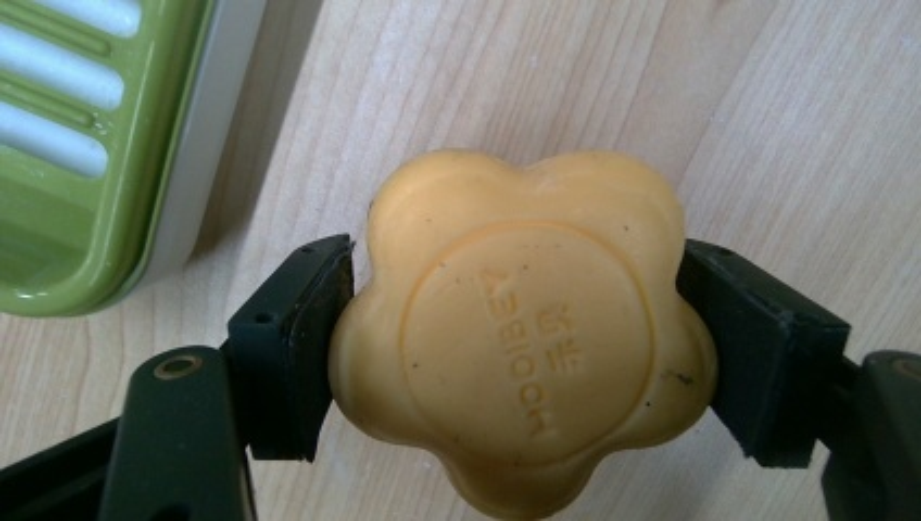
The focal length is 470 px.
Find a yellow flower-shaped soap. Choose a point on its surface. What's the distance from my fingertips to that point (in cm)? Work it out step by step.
Where the fingertips would meet: at (502, 269), depth ≈ 11.2 cm
Yellow flower-shaped soap: at (522, 326), depth ≈ 6.4 cm
Ahead = object depth - fingertip depth = 6.4 - 11.2 = -4.8 cm
Right of the fingertips ≈ -0.2 cm
Down from the fingertips ≈ 0.7 cm
Total distance = sqrt(ahead^2 + right^2 + down^2) = sqrt((-4.8)^2 + (-0.2)^2 + 0.7^2) = 4.9 cm
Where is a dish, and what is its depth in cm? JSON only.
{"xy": [66, 163], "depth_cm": 11.4}
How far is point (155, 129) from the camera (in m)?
0.091
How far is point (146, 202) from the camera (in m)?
0.095
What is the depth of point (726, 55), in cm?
11.5
